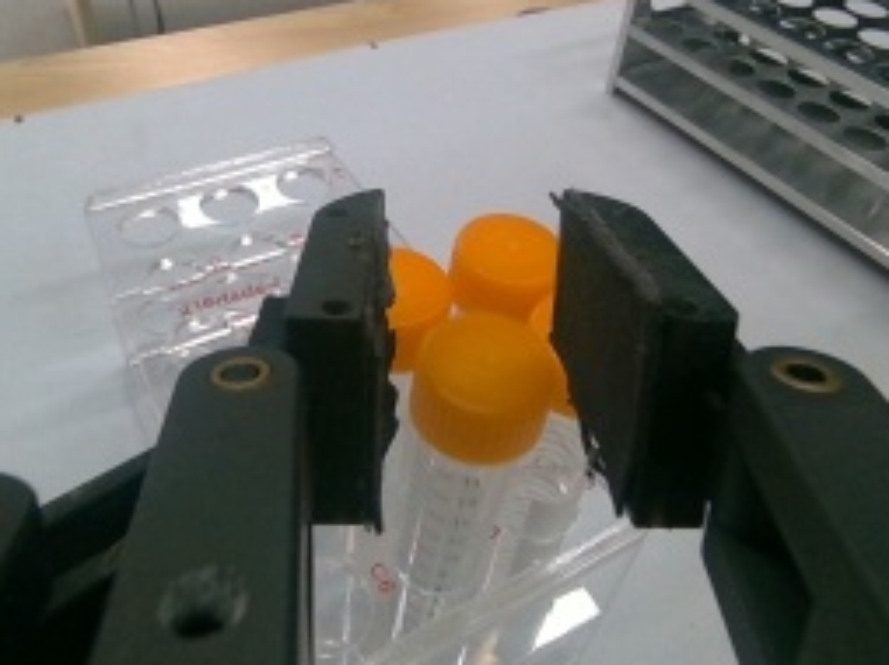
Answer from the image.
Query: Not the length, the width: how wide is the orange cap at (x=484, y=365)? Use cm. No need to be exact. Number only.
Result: 2
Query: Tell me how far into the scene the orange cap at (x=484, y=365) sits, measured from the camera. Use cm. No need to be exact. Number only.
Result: 10
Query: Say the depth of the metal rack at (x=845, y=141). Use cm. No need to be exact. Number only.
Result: 31
